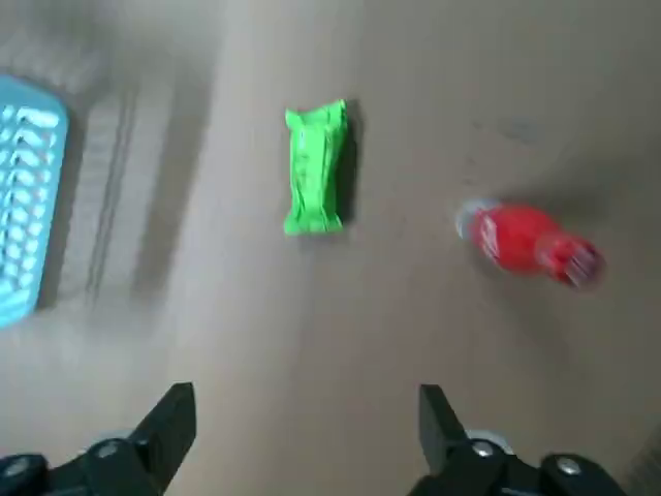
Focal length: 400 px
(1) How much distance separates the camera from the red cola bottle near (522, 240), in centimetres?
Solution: 27.8 cm
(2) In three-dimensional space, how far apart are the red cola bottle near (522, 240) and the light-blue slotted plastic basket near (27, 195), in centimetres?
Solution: 44.5 cm
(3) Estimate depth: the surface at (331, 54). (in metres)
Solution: 0.395 m
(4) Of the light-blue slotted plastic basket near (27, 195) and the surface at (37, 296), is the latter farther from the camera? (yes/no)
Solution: yes
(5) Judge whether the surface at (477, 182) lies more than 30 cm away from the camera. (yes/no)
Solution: yes
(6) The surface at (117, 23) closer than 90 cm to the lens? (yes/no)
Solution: yes
